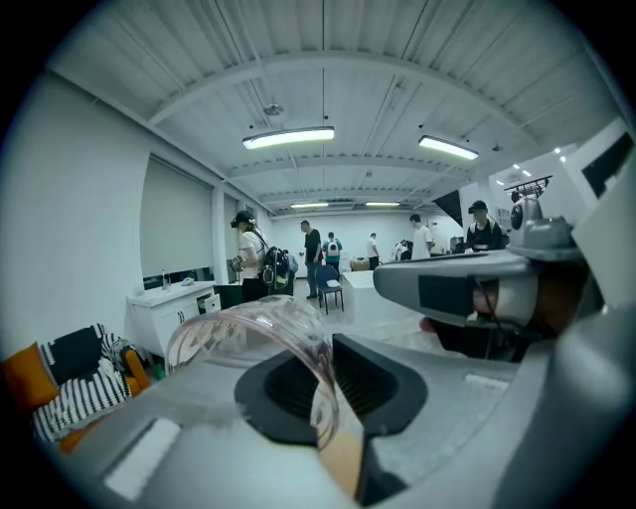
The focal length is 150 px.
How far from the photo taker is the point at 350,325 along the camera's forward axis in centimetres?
199.7

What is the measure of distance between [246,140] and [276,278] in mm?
1697

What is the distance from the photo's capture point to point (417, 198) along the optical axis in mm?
3948

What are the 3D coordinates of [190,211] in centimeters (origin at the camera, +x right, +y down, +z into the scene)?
(-214.0, -77.6, 190.8)

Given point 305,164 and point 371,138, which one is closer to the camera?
point 371,138

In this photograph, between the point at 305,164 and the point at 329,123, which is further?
the point at 305,164

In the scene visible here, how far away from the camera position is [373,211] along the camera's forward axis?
4.635 metres

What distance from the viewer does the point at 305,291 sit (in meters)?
3.862

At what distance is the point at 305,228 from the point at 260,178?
1594mm

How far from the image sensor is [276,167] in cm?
247.0

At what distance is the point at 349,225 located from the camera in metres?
4.857

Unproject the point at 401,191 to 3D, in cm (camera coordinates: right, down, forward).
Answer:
(237.6, -202.0, 394.0)

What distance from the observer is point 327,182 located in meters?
3.539

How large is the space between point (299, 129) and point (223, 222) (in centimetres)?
227.1

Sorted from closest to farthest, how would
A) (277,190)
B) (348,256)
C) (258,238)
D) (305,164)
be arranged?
(258,238) < (305,164) < (277,190) < (348,256)

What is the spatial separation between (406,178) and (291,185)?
9.605 ft

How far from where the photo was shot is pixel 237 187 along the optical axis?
294.2 centimetres

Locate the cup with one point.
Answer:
(248, 323)
